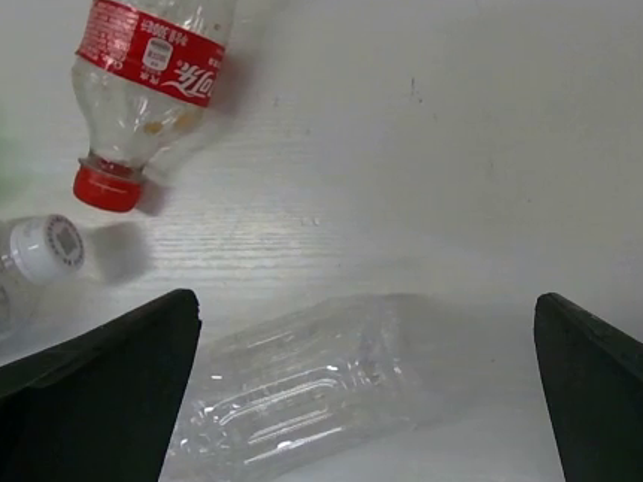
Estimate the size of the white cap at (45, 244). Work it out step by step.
True size ≈ 3.0 cm
Opposite edges: (37, 218), (57, 280)
Size in pixels = √((57 - 37)² + (280 - 218)²) = 65 px
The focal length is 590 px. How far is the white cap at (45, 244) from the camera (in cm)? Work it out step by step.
Distance from the camera = focal length · true size / size in pixels = 590 · 3.0 / 65 = 27.2 cm
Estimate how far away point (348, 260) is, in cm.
29.2
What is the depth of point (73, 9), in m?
0.316
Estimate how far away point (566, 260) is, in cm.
28.2
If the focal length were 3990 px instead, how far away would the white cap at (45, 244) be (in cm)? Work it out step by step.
Distance from the camera = focal length · true size / size in pixels = 3990 · 3.0 / 65 = 184.2 cm
